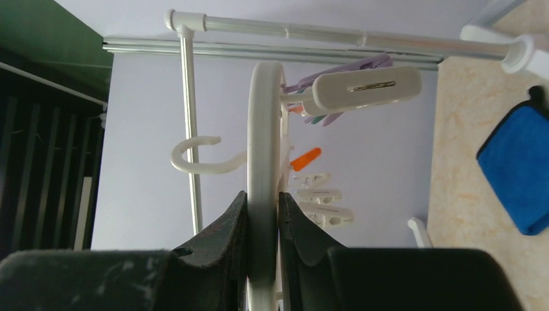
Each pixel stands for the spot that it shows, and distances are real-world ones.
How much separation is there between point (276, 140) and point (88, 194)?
8.837 feet

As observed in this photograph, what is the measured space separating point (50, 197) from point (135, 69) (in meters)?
1.70

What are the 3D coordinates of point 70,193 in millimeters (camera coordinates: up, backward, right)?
(-275, -2118, -1564)

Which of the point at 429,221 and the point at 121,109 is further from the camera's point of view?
the point at 121,109

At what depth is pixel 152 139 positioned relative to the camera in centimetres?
81.8

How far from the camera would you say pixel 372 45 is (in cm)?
42.0

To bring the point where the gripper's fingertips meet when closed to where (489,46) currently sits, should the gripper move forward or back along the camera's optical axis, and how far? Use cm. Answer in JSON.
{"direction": "forward", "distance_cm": 26.0}

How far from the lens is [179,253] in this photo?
0.226 feet

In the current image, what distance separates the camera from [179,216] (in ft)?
2.63

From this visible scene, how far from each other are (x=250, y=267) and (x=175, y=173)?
29.38 inches

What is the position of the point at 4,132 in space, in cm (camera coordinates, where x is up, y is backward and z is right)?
(14.4, -160.3, -156.2)

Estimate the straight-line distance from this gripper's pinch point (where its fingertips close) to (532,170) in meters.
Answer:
0.42

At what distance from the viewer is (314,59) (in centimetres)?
77.1

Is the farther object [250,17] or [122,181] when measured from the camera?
[122,181]

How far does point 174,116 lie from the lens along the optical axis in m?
0.81

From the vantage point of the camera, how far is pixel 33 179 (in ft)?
5.92

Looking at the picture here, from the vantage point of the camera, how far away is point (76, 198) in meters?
2.17

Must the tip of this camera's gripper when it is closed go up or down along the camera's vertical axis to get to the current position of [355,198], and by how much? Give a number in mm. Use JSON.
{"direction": "down", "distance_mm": 91}

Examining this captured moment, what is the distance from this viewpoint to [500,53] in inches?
16.16

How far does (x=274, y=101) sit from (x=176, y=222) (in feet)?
2.53

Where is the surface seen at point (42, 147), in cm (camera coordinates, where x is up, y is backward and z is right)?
(6.7, -184.5, -155.1)

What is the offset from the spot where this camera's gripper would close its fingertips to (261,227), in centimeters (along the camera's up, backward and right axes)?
(-0.8, 3.5, -0.2)

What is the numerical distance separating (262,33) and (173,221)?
596 mm

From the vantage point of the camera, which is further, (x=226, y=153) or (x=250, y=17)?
(x=226, y=153)

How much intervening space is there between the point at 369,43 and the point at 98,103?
236.4cm

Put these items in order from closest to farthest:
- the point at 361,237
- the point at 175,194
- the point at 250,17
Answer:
the point at 250,17, the point at 361,237, the point at 175,194

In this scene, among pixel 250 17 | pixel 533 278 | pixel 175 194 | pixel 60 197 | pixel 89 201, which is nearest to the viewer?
pixel 533 278
